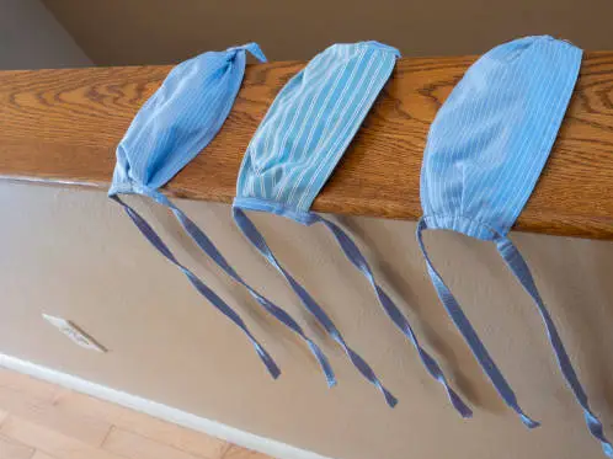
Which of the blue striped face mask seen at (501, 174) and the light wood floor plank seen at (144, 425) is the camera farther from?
My answer is the light wood floor plank.
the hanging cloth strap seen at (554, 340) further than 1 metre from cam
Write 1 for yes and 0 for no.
0
